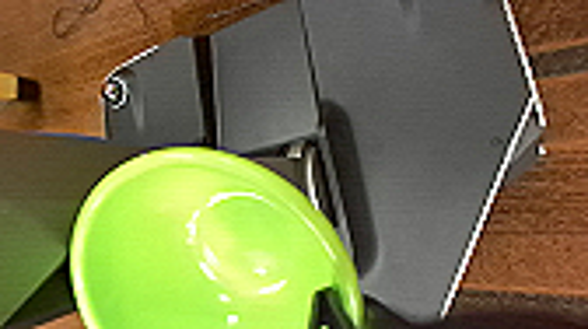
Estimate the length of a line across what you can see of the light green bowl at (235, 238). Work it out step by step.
True span ≈ 10.4 cm
Edges: (75, 238), (337, 238)
Apparent span = 337 - 75 = 262 px
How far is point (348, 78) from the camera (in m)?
0.405
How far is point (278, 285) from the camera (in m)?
0.159
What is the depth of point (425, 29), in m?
0.378
